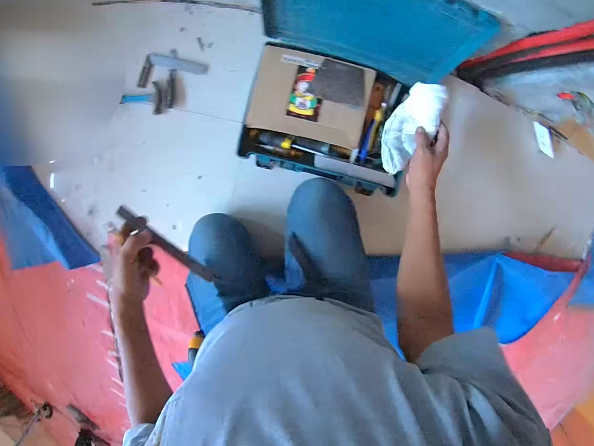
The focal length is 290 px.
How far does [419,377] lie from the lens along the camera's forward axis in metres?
0.229

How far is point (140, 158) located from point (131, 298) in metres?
0.519

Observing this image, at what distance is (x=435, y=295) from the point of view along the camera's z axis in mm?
404

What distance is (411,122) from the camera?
1.738 ft

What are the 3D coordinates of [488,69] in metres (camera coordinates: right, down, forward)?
(0.497, -0.397, 0.565)

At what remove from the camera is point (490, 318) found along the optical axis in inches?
33.00

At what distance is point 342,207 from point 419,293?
0.301 m

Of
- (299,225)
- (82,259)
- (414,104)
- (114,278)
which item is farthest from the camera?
(82,259)

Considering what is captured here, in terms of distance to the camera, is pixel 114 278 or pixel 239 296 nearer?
pixel 114 278

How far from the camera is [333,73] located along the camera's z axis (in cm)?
60.9

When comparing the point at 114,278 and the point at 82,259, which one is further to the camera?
the point at 82,259

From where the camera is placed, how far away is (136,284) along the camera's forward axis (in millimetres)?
406

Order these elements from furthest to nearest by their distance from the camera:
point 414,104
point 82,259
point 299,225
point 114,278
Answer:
point 82,259 > point 299,225 > point 414,104 > point 114,278

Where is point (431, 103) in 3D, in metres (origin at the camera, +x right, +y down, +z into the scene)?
(0.264, -0.234, 0.501)

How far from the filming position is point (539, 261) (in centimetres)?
78.3

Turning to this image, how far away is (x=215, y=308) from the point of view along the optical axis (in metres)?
0.552

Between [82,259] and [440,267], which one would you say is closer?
[440,267]

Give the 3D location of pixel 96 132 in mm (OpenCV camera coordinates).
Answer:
(-646, -278, 744)

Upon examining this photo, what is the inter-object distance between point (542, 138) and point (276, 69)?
2.652 ft

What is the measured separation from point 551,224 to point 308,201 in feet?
2.921

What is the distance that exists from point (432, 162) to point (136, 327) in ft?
1.906

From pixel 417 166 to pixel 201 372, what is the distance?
46.9 cm

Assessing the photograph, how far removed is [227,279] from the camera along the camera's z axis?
58.8 cm
